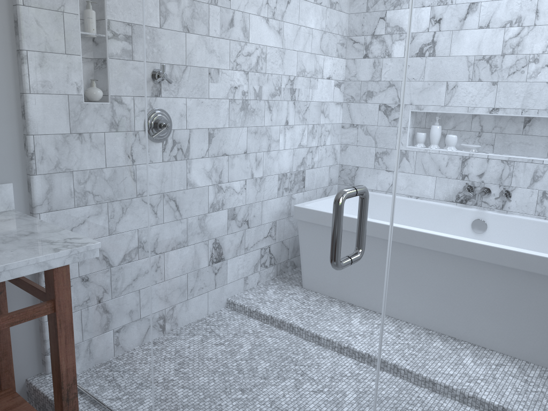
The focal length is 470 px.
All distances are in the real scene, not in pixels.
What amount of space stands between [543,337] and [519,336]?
0.54 feet

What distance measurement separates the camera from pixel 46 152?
4.19 metres

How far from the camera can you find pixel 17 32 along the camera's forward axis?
71.3 inches

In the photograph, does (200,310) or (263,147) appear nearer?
(200,310)

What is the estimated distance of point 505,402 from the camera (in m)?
3.15

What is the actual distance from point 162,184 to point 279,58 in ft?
6.01

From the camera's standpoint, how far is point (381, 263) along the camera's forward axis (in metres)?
3.94

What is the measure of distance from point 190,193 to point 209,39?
1.55 meters

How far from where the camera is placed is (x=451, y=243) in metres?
3.85

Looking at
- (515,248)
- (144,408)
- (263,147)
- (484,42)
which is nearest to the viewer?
(144,408)

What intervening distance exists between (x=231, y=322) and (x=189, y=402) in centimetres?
75

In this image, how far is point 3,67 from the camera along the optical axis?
1812 millimetres

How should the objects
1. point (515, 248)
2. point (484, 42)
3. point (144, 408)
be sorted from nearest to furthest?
point (144, 408) → point (515, 248) → point (484, 42)

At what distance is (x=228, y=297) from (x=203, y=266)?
1.11ft

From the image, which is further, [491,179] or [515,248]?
[491,179]

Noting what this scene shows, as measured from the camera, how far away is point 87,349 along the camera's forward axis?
151 inches

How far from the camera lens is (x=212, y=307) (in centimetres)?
386

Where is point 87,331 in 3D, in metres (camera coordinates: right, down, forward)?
(-1.51, 1.02, 3.83)

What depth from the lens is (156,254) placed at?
3.82m

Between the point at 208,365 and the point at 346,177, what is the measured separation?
2544mm

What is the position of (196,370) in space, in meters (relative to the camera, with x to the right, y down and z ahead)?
(-0.53, 1.14, 3.28)

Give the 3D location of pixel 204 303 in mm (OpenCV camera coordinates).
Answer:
(-561, 791, 3843)

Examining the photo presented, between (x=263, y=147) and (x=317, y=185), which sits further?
(x=317, y=185)
